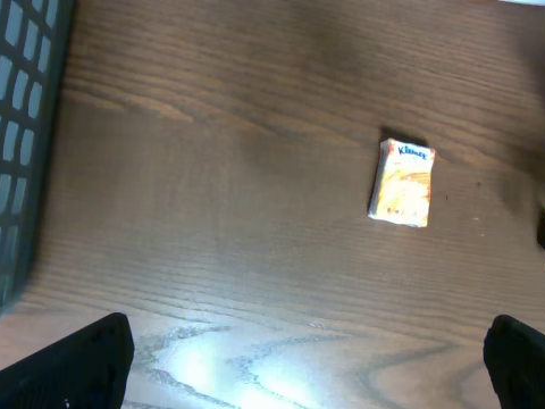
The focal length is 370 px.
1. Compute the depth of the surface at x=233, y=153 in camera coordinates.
roughly 35.0 cm
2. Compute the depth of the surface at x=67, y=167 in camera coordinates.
roughly 34.4 cm
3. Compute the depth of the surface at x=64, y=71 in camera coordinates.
roughly 34.9 cm
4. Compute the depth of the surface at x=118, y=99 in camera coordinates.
roughly 34.9 cm
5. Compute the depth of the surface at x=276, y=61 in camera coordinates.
roughly 35.7 cm
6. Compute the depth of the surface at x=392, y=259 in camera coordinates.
roughly 35.1 cm
